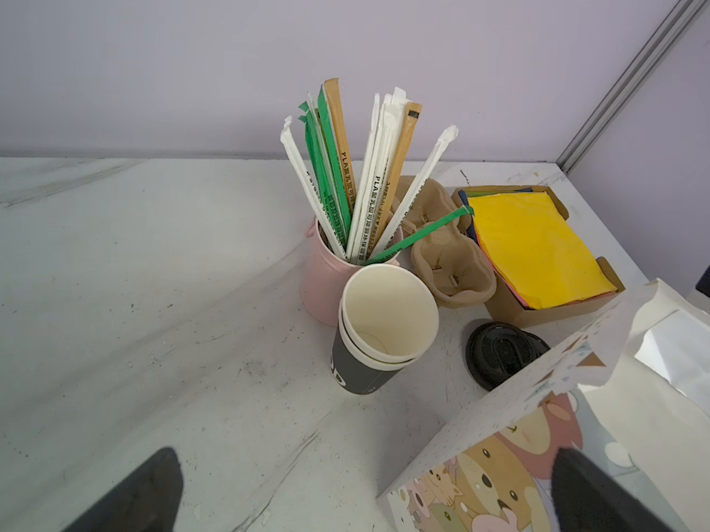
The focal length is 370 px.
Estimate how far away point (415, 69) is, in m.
0.573
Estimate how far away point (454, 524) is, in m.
0.239
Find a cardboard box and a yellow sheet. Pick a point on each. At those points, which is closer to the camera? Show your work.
Cardboard box: at (504, 307), depth ≈ 49.1 cm
Yellow sheet: at (540, 257), depth ≈ 54.3 cm
Depths: 49.1 < 54.3
Closer: cardboard box
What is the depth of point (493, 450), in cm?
19.1
